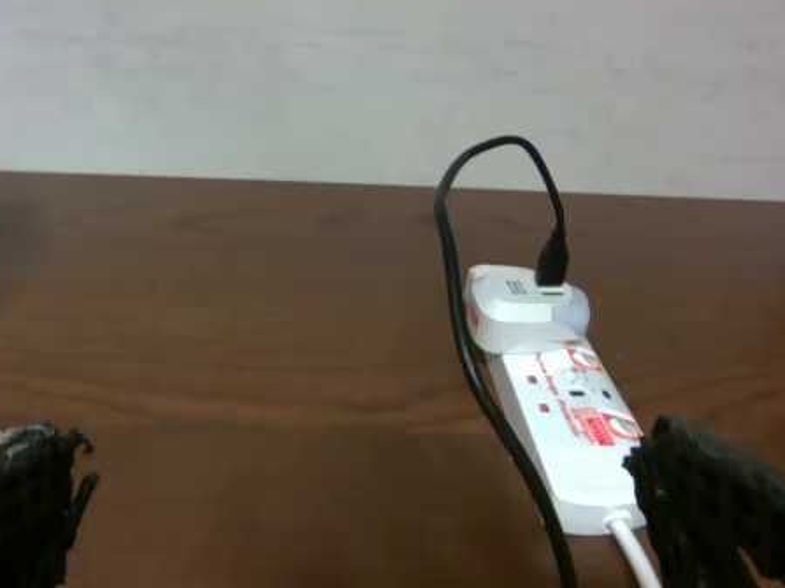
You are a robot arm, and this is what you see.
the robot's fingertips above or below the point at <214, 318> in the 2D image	below
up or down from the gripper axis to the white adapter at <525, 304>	down
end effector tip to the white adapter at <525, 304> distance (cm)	26
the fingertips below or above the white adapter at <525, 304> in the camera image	below
